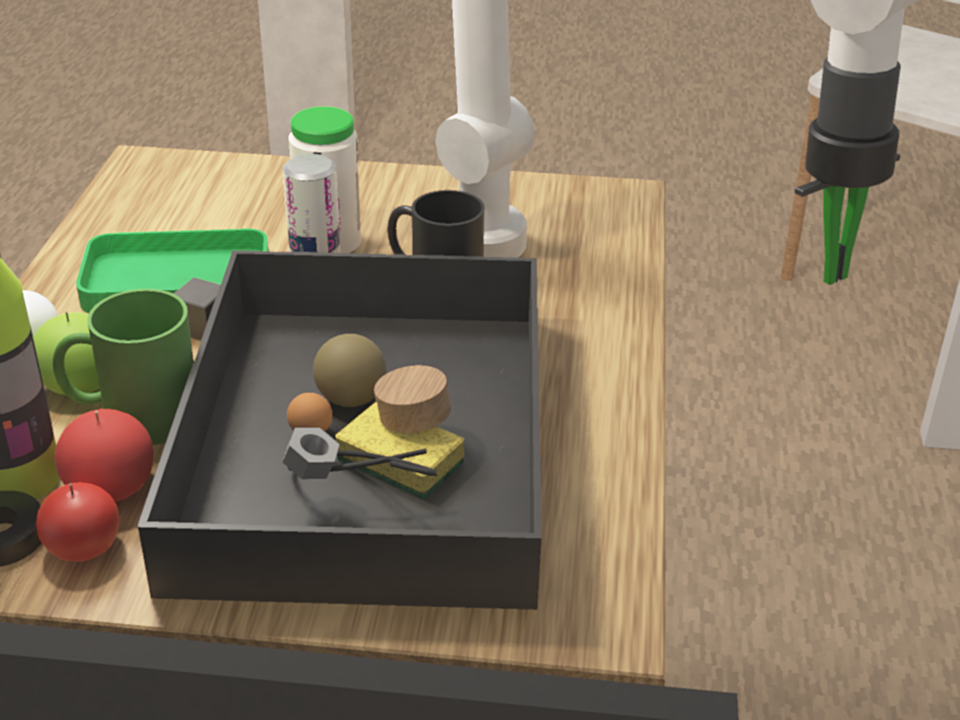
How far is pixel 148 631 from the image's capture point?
1.019 meters

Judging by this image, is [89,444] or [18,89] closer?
[89,444]

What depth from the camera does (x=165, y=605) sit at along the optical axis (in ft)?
3.398

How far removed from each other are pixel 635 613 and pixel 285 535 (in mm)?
275

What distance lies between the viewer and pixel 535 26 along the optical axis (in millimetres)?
4115

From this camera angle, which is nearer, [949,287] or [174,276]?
[174,276]

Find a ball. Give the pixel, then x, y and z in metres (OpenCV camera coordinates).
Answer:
[309, 412], at (-0.149, 0.046, 1.176)

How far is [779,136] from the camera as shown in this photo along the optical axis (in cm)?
351.9

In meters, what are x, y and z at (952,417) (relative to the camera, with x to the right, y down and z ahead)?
(0.852, 0.104, 2.424)

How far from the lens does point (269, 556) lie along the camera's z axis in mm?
1012

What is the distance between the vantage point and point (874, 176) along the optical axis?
1112 mm

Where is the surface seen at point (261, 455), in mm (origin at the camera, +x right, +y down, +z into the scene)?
(-192, 84, 1180)

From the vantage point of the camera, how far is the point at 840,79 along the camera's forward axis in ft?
3.545

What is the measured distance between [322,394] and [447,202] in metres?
0.271

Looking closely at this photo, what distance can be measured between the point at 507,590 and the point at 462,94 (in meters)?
0.559

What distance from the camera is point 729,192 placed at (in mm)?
3264

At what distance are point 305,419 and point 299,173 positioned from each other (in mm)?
284

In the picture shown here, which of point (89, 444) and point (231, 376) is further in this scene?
point (231, 376)
